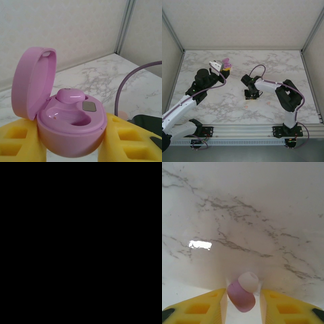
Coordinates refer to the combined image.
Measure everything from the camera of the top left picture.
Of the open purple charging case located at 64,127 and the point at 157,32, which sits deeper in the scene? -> The farther one is the point at 157,32.
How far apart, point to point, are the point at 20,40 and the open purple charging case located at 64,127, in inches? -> It comes to 19.7in.
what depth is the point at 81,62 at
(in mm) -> 767mm, roughly.
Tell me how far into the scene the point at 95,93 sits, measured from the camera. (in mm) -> Somewhere near 552mm.
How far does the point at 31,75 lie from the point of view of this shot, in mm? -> Close to 57mm.
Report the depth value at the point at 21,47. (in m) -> Depth: 0.496m.
